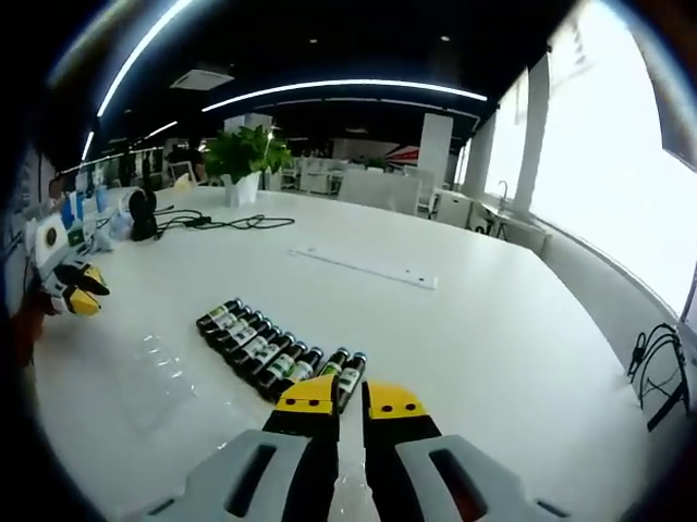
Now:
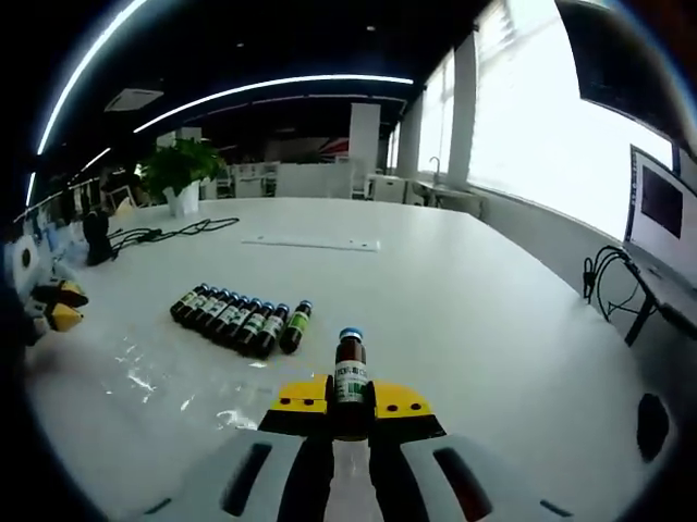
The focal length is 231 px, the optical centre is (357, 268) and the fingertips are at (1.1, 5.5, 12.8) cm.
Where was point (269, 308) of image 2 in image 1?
[302, 348]
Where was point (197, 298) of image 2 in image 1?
[227, 316]
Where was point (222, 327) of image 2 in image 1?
[245, 361]
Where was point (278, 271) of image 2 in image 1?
[322, 297]
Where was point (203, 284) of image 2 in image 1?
[237, 299]
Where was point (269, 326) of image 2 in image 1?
[296, 374]
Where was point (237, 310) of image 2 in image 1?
[266, 343]
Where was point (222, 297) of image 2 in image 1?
[253, 321]
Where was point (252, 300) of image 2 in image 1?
[284, 334]
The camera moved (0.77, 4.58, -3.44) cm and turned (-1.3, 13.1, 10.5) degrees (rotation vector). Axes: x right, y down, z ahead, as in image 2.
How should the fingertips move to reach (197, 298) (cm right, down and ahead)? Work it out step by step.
Match in image 1: (227, 316)
Lens distortion: too large to triangulate
Depth: about 23.3 cm
Right of the camera: about -19.7 cm
Down from the camera: about 3.7 cm
From the fingertips = (right, down, depth) - fingertips = (-19.7, 3.7, 23.3) - (1.1, 5.5, 12.8) = (-20.8, -1.8, 10.5) cm
Between the fingers? no
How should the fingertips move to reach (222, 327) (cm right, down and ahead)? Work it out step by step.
Match in image 1: (245, 361)
Lens distortion: too large to triangulate
Depth: about 19.9 cm
Right of the camera: about -13.6 cm
Down from the camera: about 6.0 cm
From the fingertips = (right, down, depth) - fingertips = (-13.6, 6.0, 19.9) - (1.1, 5.5, 12.8) = (-14.7, 0.5, 7.1) cm
Between the fingers? no
